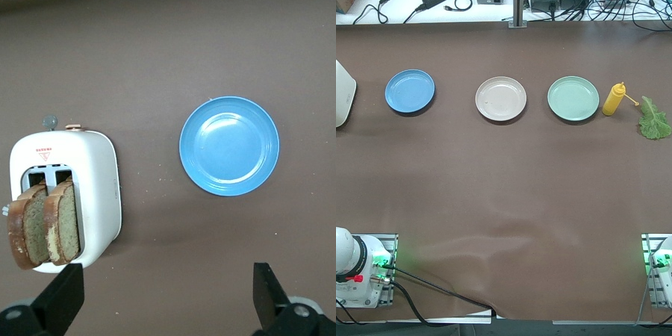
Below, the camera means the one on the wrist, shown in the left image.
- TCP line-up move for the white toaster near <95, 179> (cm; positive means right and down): [-13.4, -0.6]
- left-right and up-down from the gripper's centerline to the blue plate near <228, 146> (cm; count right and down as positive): [9.3, -5.3]
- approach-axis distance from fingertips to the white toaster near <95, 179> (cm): 29.0
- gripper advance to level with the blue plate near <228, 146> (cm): 43.3
